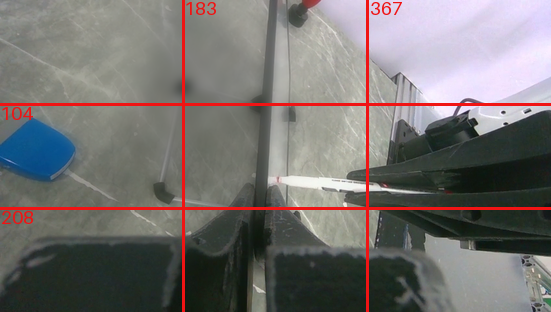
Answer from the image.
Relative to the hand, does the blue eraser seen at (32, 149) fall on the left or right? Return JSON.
{"result": "left"}

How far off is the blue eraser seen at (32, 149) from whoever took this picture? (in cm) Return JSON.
{"result_cm": 23}

